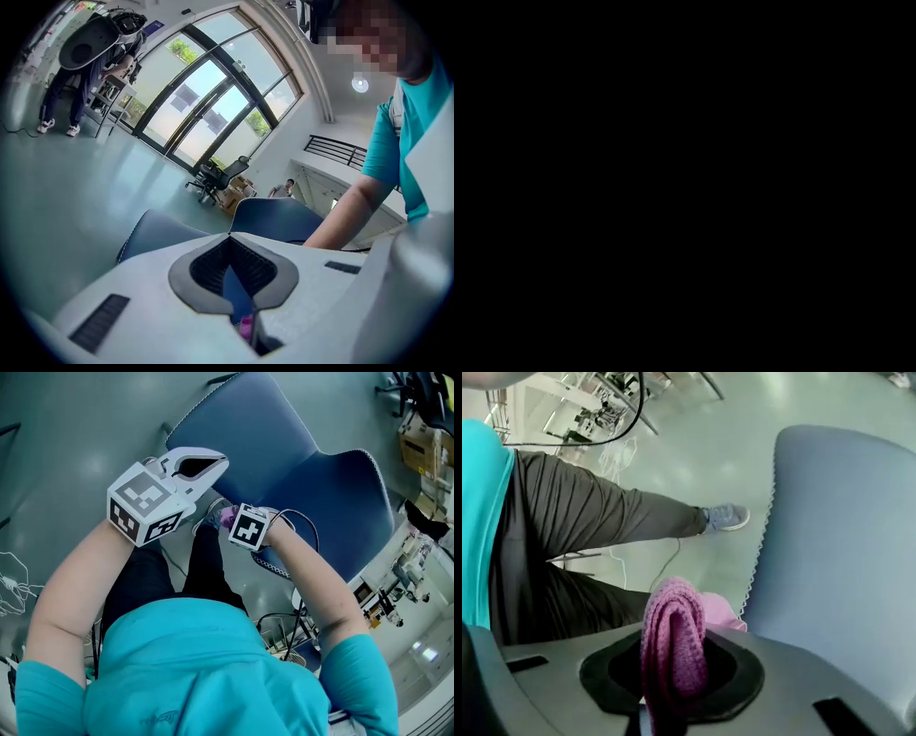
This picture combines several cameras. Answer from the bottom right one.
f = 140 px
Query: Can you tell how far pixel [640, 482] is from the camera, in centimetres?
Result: That's 95.0 cm.
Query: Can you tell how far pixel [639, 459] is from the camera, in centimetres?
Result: That's 97.7 cm.
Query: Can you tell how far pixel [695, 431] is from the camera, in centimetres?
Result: That's 69.0 cm.
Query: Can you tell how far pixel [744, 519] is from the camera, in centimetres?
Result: That's 53.7 cm.
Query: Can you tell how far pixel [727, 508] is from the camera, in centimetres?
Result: That's 53.7 cm.
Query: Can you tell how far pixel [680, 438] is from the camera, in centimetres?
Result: That's 75.3 cm.
